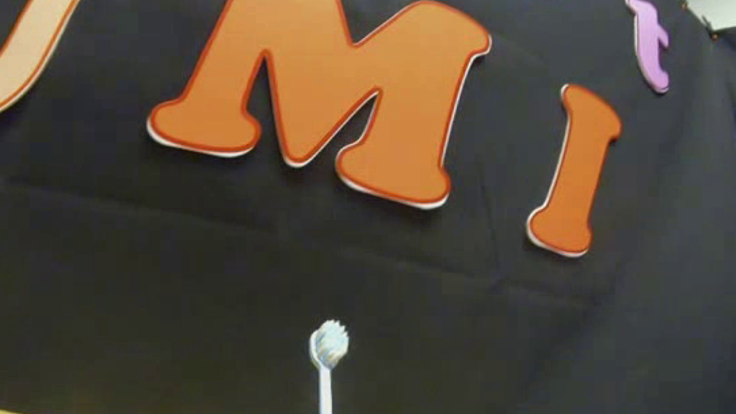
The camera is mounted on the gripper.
pixel (160, 92) depth value	16.7in.
depth to pixel (8, 121)	13.7in.
nearer the camera, pixel (500, 367) or pixel (155, 243)	Pixel (155, 243).
pixel (542, 372) vs pixel (298, 46) closest	Pixel (298, 46).
pixel (653, 129) camera distance	30.7in.
